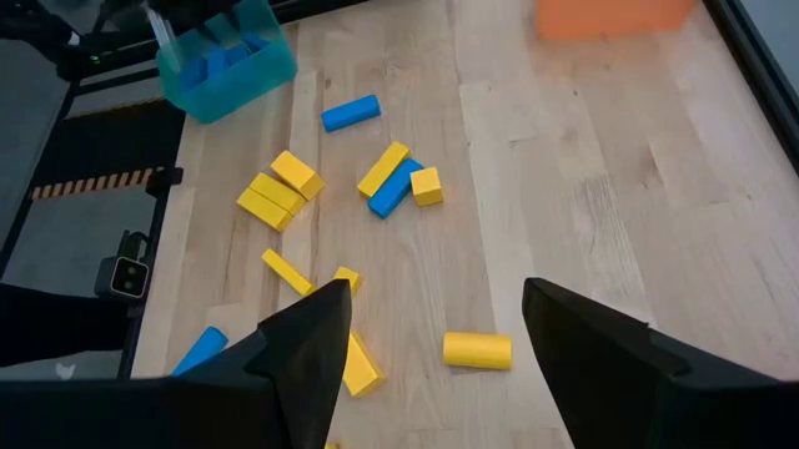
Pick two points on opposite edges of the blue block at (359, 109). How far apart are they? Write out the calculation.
True size: about 7.5 cm
Edge pixels: (324, 122), (378, 103)
Size in the image = sqrt((378 - 324)^2 + (122 - 103)^2) = 57 px
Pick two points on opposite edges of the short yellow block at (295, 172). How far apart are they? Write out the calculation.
True size: about 6.7 cm
Edge pixels: (278, 158), (318, 191)
Size in the image = sqrt((318 - 278)^2 + (191 - 158)^2) = 52 px
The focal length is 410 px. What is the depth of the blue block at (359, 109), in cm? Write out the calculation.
Depth = focal length * true size / size in the image = 410 * 7.5 / 57 = 53.9 cm
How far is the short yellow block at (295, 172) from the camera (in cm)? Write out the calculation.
Depth = focal length * true size / size in the image = 410 * 6.7 / 52 = 52.8 cm
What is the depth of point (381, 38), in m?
0.591
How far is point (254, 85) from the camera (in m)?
0.588
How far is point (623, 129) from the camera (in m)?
0.442
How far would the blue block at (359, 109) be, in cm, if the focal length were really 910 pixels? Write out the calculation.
Depth = focal length * true size / size in the image = 910 * 7.5 / 57 = 119.7 cm
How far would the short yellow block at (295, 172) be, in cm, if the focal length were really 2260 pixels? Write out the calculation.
Depth = focal length * true size / size in the image = 2260 * 6.7 / 52 = 291.2 cm
